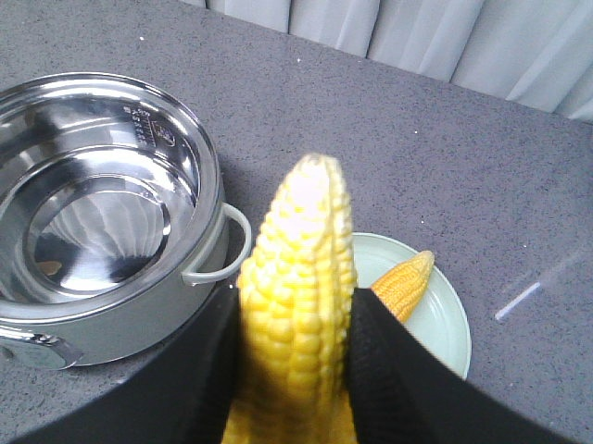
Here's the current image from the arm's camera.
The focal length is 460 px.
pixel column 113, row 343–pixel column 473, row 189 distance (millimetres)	422
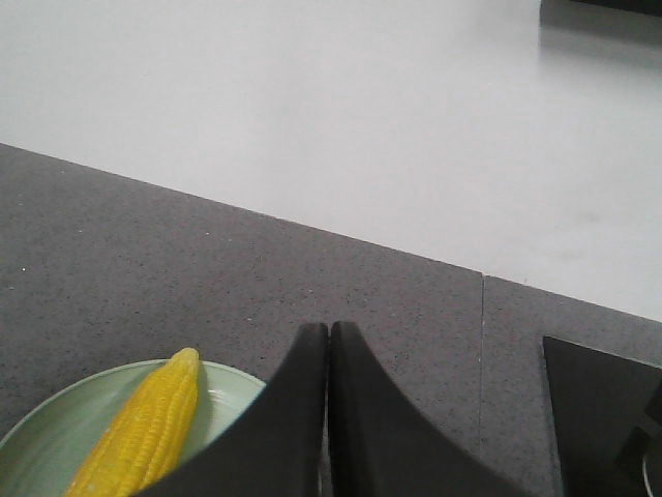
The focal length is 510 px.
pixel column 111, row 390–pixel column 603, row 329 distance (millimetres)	485
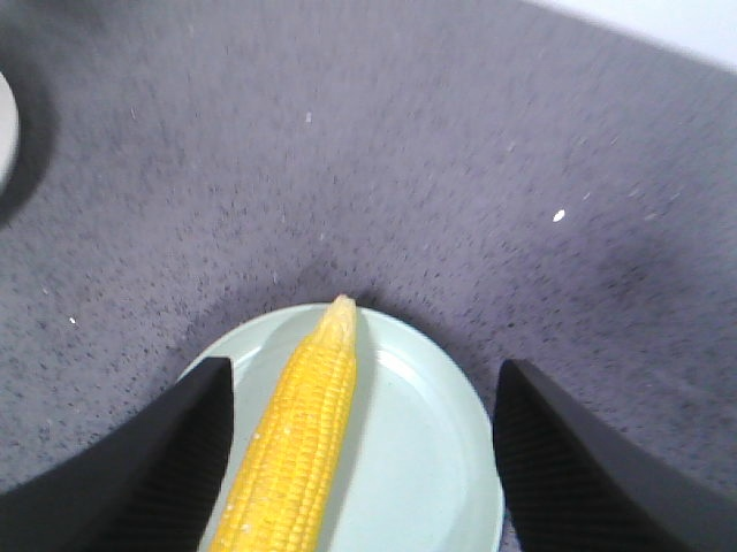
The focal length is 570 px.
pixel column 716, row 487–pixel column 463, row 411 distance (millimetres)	140
